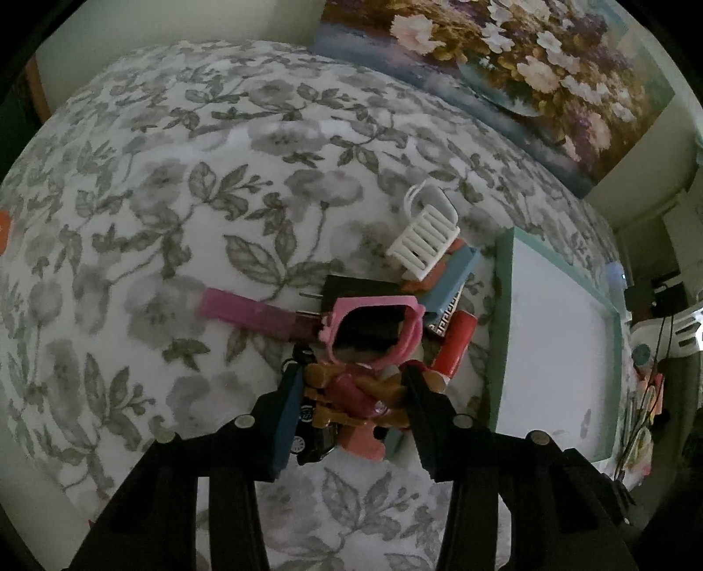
<question>What is the direct line distance between pixel (513, 373) and pixel (165, 284)? Give it in cm. Round it. Write numbers in words.</question>
<answer>thirty centimetres</answer>
<question>How much distance separates the camera from pixel (513, 373)? Give it in cm. Round it. Write numbers in words.</question>
<answer>twenty-one centimetres</answer>
<question>From the camera, how far is pixel (523, 289)? Give it in cm. Round it. Write numbers in words.</question>
<answer>twenty-four centimetres</answer>
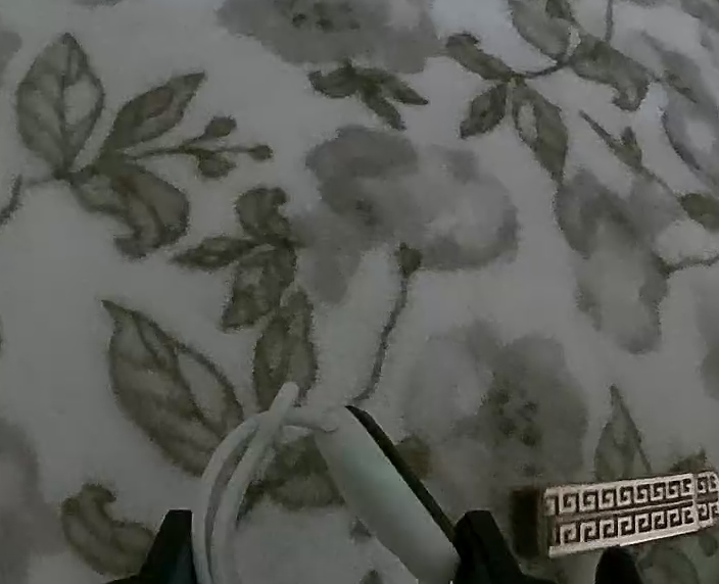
<question>What is the direct line distance between pixel (483, 4) and pixel (641, 205)? Give it in cm. Round it. Write numbers in words.</question>
<answer>ten centimetres</answer>
<question>How much distance separates the camera from pixel (641, 205)? Give it in cm. Round it. Write numbers in words.</question>
<answer>twenty-two centimetres</answer>
<question>From the camera, how far is pixel (168, 563)? Give it in cm. Round it. Write numbers in words.</question>
<answer>nine centimetres</answer>
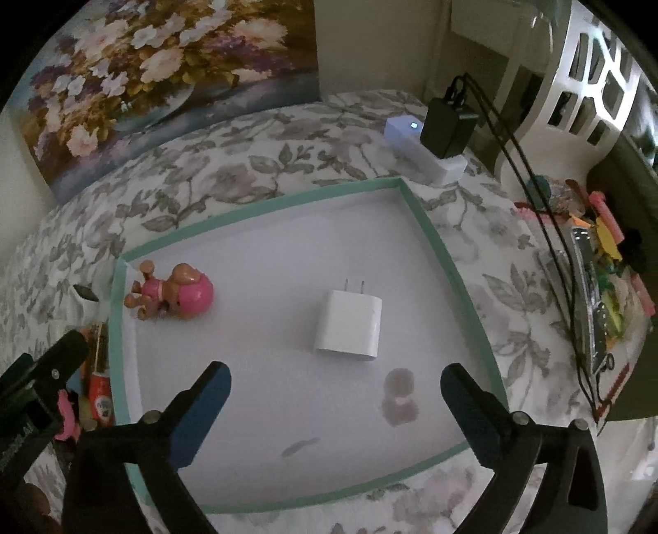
<question>What is the direct line distance between pixel (344, 224) and pixel (226, 437)? Give it in cm. Round it. Write numbers in words.</question>
<answer>twenty centimetres</answer>
<question>How much distance separates the camera from pixel (344, 224)? Give it in cm. Round it. Write numbers in words.</question>
<answer>twenty-two centimetres</answer>
<question>From the camera, how far is pixel (548, 344)? Give it in cm. Round it. Write numbers in words.</question>
<answer>eighteen centimetres</answer>
